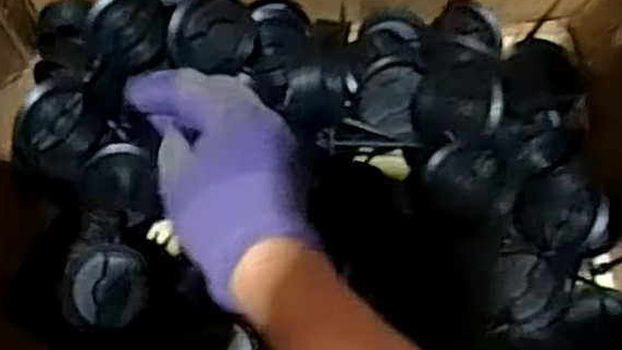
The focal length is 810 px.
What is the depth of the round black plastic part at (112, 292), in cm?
68.9
